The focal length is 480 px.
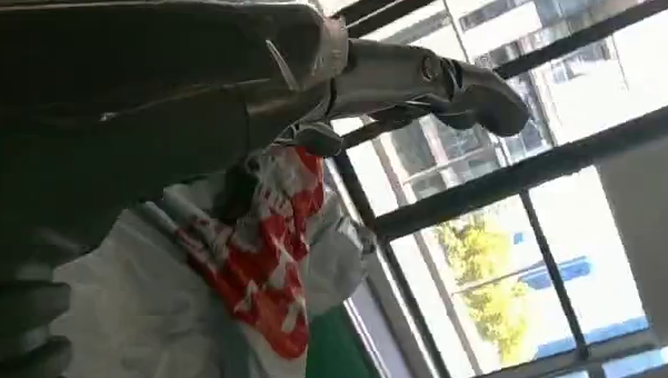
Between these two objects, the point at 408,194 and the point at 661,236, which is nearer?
the point at 661,236

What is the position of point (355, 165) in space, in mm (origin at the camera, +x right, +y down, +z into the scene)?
(101, -106, 2156)

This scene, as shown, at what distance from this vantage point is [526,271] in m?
1.967

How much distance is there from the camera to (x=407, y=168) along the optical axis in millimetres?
2075

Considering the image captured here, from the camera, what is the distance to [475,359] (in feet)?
6.889

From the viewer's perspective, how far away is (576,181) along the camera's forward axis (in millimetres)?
1819

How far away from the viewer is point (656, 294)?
1.525 m

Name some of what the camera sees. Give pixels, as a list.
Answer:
- parcel [215, 321]

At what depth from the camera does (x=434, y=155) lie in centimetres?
202.4

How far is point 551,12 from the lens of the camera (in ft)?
5.697

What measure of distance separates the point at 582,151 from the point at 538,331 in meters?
0.815

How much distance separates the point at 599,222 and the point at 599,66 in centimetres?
62.1

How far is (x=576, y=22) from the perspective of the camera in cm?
171.0

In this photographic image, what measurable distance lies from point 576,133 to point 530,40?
407 millimetres

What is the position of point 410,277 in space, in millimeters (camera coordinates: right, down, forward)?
(357, 408, 2162)

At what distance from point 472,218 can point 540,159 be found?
1.263ft
